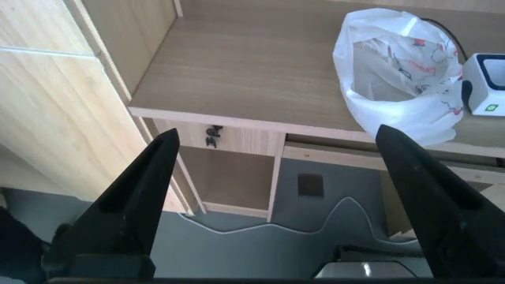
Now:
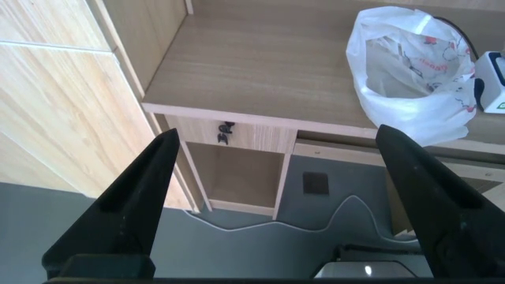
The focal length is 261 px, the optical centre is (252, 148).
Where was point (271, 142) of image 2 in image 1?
[259, 145]
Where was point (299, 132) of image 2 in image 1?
[287, 135]
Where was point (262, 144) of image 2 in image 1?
[251, 147]
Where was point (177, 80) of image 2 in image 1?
[164, 83]
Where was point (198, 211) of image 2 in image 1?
[192, 214]
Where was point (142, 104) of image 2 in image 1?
[129, 108]
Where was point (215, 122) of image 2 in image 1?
[203, 126]
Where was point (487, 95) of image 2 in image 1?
[475, 97]
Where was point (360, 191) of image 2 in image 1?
[355, 192]
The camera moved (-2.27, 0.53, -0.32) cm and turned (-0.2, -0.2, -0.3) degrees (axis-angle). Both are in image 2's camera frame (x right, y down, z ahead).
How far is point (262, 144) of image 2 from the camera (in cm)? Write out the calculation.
In image 1: (251, 147)
Lens distortion: small
Without the rotation = (251, 147) rotated by (0.2, 0.2, 0.3) degrees = (252, 146)
Shift in x = 252 - 262 = -10 px
Pixels from centre = 252 - 252 = 0 px
Depth = (focal length * move right - pixels from centre * move ahead) / shift = (261 * (-2.27) - 0 * (-0.32)) / (-10) = (-592.47 - 0) / (-10) = -592.47 / (-10) = 59.2 cm
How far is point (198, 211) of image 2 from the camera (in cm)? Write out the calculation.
In image 1: (192, 214)
Lens distortion: small
Without the rotation = (192, 214) rotated by (0.2, 0.2, 0.3) degrees = (193, 213)
Shift in x = 193 - 198 = -5 px, too small to triangulate
Estimated depth: about 108.6 cm
